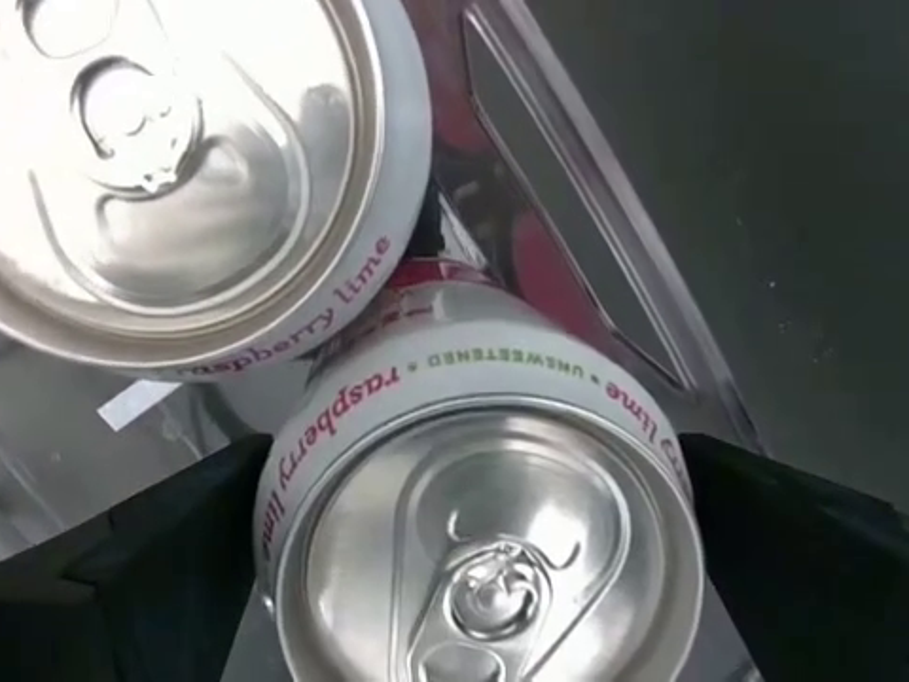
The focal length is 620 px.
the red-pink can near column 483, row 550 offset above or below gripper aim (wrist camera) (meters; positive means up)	-0.003
